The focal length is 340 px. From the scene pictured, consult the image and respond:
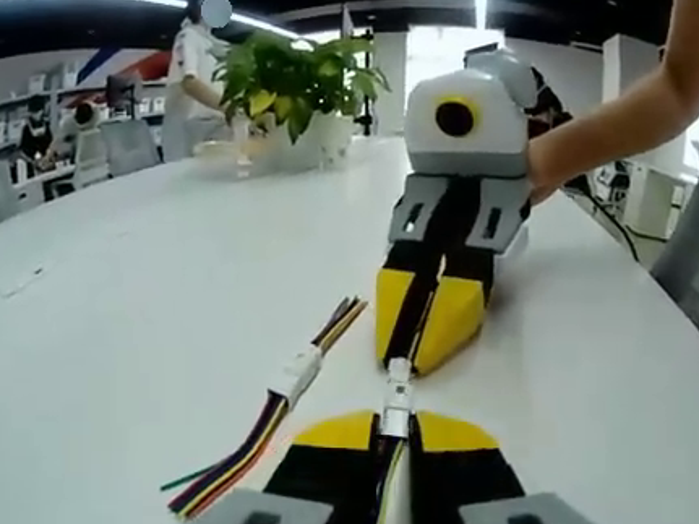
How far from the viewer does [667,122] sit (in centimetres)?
20.0

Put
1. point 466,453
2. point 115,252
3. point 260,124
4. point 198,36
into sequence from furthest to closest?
point 198,36 → point 260,124 → point 115,252 → point 466,453

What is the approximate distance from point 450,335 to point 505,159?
11.4cm

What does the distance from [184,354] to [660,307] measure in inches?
12.81

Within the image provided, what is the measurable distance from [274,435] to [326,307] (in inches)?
3.96

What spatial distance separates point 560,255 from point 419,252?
0.183 m

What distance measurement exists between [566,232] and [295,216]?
319 millimetres

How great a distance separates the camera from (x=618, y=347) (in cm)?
14.8

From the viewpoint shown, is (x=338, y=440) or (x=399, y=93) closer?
(x=338, y=440)

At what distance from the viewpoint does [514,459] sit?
10.1 centimetres

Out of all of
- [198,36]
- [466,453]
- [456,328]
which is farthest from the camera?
[198,36]

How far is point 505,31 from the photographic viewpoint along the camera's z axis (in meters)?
3.868

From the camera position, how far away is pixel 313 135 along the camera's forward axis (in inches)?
25.89

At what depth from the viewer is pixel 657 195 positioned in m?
2.353

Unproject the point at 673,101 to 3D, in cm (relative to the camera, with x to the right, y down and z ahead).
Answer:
(30.7, -15.9, 18.8)

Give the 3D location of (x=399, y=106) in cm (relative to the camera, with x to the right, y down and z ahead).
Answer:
(72.4, -241.7, 488.3)

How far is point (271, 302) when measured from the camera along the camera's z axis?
8.60 inches

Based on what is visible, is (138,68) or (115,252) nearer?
(115,252)

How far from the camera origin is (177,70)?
122.2 centimetres

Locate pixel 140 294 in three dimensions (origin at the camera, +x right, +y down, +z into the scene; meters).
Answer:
(-0.163, 0.025, 0.228)

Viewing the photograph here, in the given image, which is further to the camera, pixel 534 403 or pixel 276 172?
pixel 276 172

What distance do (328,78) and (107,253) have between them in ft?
1.645

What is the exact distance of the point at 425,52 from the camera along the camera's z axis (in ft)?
14.712
